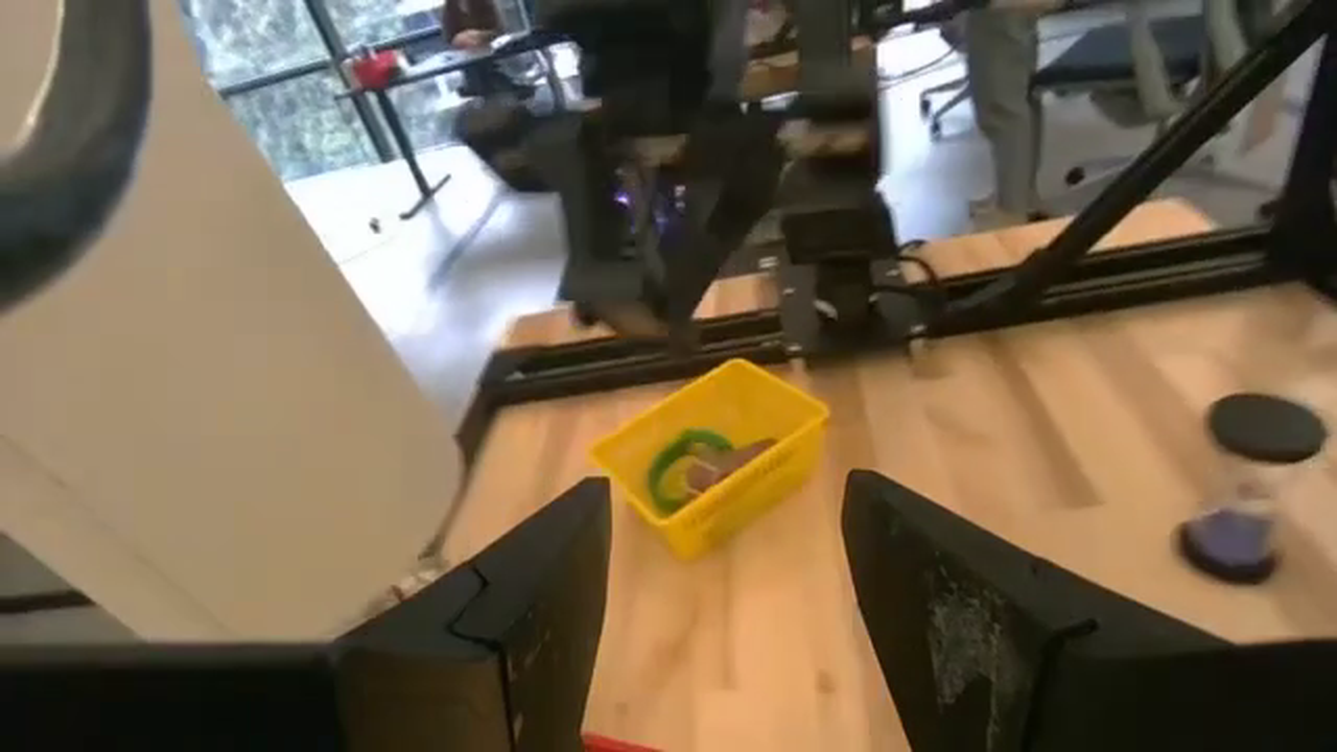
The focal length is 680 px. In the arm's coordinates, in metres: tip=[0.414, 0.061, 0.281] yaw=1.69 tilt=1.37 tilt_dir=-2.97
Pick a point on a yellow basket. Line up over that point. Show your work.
Yellow basket: at (711, 452)
Where the gripper would land: below the picture
Offset right in the picture ≈ -0.044 m
Offset up in the picture ≈ 0.329 m
Picture right, in the arm's axes = (cos(yaw), sin(yaw)) = (cos(1.69), sin(1.69)) = (-0.119, 0.993)
Picture up, in the arm's axes = (-sin(yaw), cos(yaw)) = (-0.993, -0.119)
Move = offset right × picture right + offset up × picture up = -0.044 × (-0.119, 0.993) + 0.329 × (-0.993, -0.119) = (-0.321, -0.083) m
New position = tip + move = (0.414, 0.061) + (-0.321, -0.083) = (0.093, -0.022) m
Distance to move = √((-0.321)² + (-0.083)²) = 0.332 m
Lined up before moving (within 0.02 m)? 0.332 ≥ 0.02, so no
